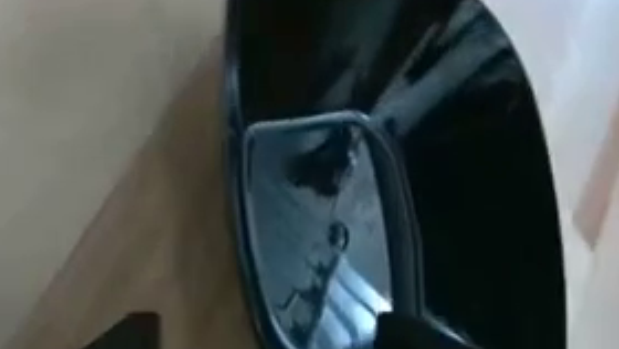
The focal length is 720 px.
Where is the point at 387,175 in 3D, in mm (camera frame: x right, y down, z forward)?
(14, 0, 138)

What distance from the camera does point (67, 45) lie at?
106mm

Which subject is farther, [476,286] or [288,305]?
[476,286]

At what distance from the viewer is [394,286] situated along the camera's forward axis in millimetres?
138

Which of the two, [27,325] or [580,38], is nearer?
[27,325]

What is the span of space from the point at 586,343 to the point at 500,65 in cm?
11.0

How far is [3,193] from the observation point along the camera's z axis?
9.6 centimetres

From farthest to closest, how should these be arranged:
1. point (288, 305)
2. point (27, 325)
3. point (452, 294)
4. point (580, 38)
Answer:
point (580, 38) → point (452, 294) → point (288, 305) → point (27, 325)

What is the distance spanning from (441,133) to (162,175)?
5.6cm

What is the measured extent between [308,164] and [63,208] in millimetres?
43

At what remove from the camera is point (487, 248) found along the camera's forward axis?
0.485 feet

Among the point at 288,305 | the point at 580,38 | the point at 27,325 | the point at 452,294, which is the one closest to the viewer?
the point at 27,325

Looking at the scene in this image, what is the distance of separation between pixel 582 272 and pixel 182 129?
0.145 m

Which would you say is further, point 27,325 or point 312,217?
point 312,217

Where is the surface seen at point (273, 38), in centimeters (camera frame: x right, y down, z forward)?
(-0.6, -2.1, 11.4)

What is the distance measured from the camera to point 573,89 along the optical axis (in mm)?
222

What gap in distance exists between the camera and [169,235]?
116 mm

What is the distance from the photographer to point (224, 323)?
0.402 ft

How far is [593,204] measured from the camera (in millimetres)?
226

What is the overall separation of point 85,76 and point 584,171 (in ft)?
0.536

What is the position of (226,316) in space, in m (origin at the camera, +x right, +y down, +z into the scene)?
(-0.015, 0.025, 0.123)

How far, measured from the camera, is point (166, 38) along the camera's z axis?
119 millimetres

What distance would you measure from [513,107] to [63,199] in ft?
0.296
